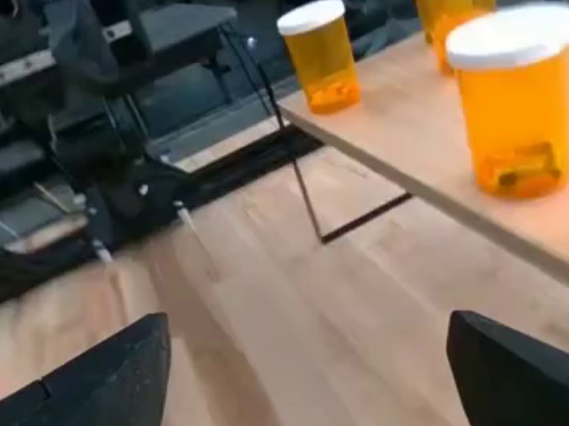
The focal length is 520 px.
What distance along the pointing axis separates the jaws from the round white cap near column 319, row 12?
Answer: About 28.3 centimeters.
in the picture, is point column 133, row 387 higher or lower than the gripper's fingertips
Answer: Lower.
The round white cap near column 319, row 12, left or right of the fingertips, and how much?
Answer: Right by 2.3 centimeters.
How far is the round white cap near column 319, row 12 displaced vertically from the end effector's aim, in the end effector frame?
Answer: Up by 7.8 centimeters.
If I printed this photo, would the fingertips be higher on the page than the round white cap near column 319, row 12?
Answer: No.
